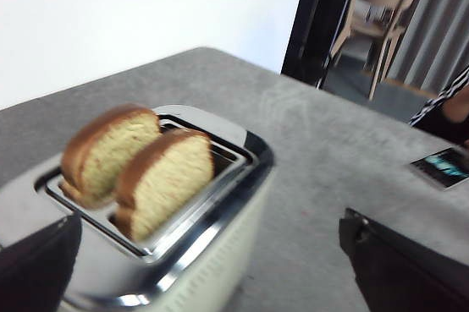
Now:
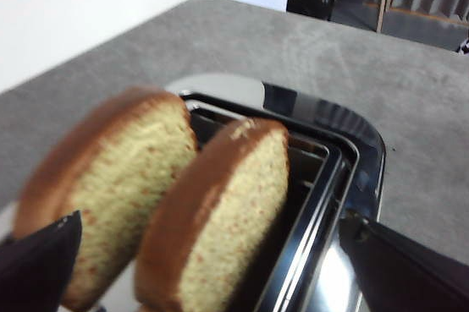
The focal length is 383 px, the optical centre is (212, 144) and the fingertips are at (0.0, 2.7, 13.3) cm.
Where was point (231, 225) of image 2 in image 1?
[166, 176]
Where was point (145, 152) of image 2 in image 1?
[131, 138]
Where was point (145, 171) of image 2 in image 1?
[130, 149]
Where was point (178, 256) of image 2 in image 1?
[135, 176]
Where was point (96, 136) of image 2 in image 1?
[107, 123]
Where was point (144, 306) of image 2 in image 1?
[118, 204]
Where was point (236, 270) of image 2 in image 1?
[169, 208]
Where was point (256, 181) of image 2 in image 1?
[185, 159]
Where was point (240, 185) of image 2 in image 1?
[174, 157]
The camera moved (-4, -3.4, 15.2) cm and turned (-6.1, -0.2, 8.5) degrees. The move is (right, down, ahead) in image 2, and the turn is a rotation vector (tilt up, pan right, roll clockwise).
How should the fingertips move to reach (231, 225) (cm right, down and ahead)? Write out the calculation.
In image 1: (166, 176)
Lens distortion: small
Corrected for the turn = (166, 176) rotated by (6.1, 0.2, -8.5) degrees = (170, 142)
Parallax in y = 142 - 225 = -83 px
Pixels from centre = 142 - 144 = -2 px
Depth = (focal length * move down - pixels from centre * move ahead) / parallax = (383 * (-3.4) - (-2) * 15.2) / (-83) = (-1302.2 - (-30.4)) / (-83) = -1271.8 / (-83) = 15.3 cm
Right of the camera = (x - centre x) * depth / focal length = (231 - 212) * 15.3 / 383 = 0.8 cm
Down from the camera = (y - centre y) * depth / focal length = (225 - 144) * 15.3 / 383 = 3.2 cm
From the fingertips = (right, down, depth) - fingertips = (0.8, 3.2, 15.3) - (0.0, 2.7, 13.3) = (0.8, 0.5, 2.0) cm
If I closed now, would that point be between the fingertips? no
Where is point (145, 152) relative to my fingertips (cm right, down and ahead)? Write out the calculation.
In image 1: (131, 138)
Lens distortion: small
Corrected for the turn = (131, 138) rotated by (6.1, 0.2, -8.5) degrees = (129, 109)
Parallax in y = 109 - 152 = -43 px
Pixels from centre = 109 - 144 = -35 px
Depth = (focal length * move down - pixels from centre * move ahead) / parallax = (383 * (-3.4) - (-35) * 15.2) / (-43) = (-1302.2 - (-532)) / (-43) = -770.2 / (-43) = 17.9 cm
Right of the camera = (x - centre x) * depth / focal length = (145 - 212) * 17.9 / 383 = -3.1 cm
Down from the camera = (y - centre y) * depth / focal length = (152 - 144) * 17.9 / 383 = 0.4 cm
From the fingertips = (right, down, depth) - fingertips = (-3.1, 0.4, 17.9) - (0.0, 2.7, 13.3) = (-3.1, -2.3, 4.6) cm
If I closed now, would that point be between the fingertips? no
